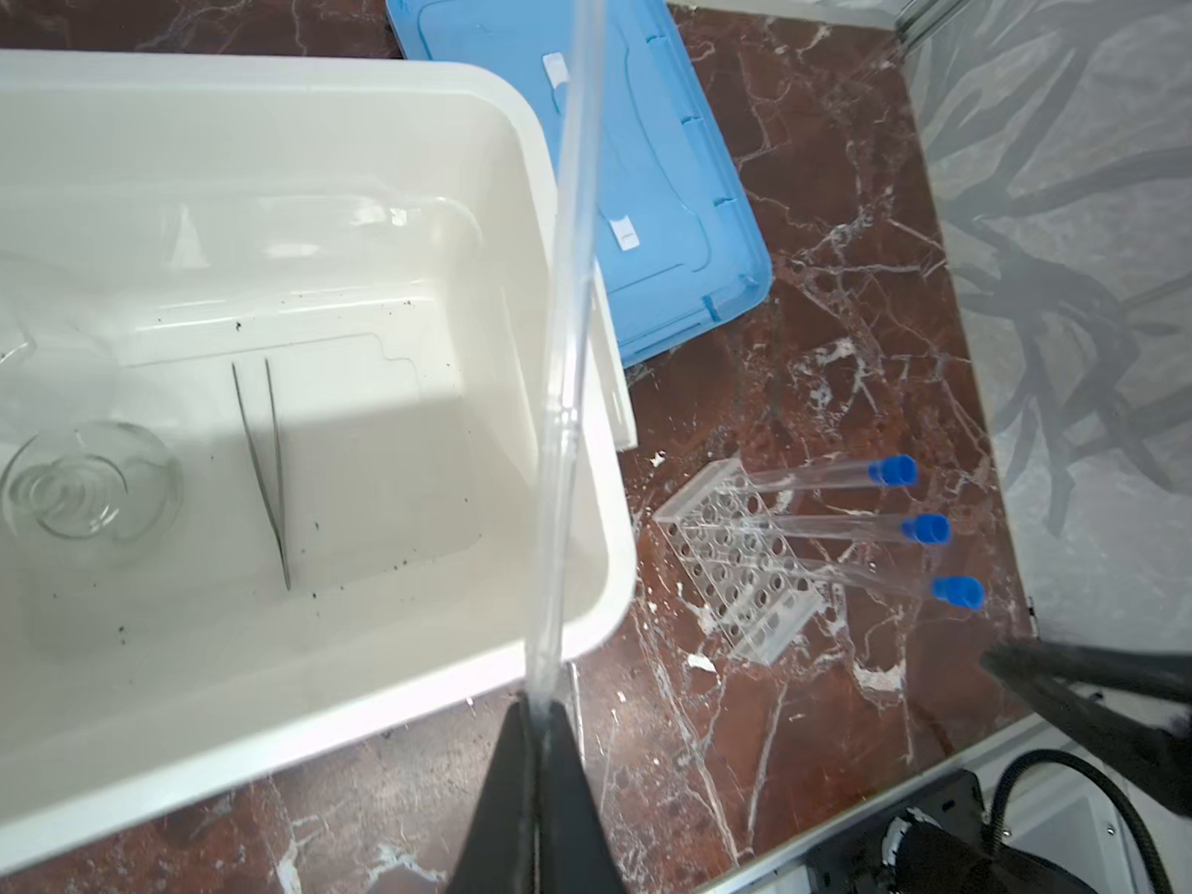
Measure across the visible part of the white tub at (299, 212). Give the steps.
Physical size ≈ 24.0 cm
Edge pixels: (189, 57), (189, 800)
Size in pixels = 800 - 57 = 743 px
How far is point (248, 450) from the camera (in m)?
0.33
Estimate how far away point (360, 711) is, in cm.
17.8
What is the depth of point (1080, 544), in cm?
54.3
